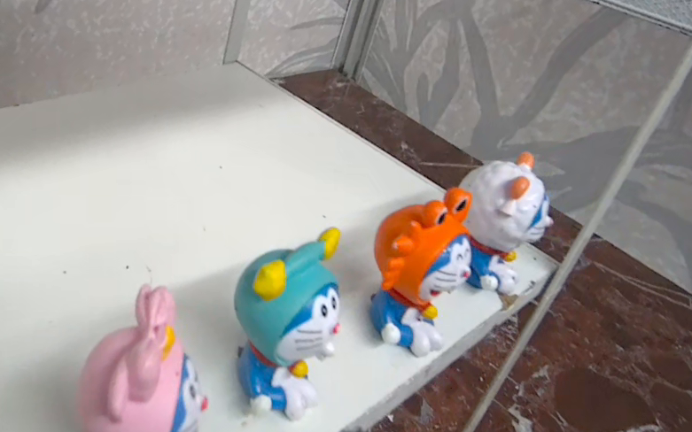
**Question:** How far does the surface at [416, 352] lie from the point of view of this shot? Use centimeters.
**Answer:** The depth is 22.0 cm.

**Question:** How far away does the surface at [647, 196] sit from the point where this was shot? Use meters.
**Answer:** About 0.741 m.

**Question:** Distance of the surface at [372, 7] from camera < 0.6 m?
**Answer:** No

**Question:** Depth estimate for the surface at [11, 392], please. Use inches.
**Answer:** Maybe 6.0 in.

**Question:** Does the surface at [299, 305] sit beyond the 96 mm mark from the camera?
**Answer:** Yes

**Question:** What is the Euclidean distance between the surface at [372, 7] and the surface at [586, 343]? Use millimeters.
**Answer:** Straight line: 492 mm.

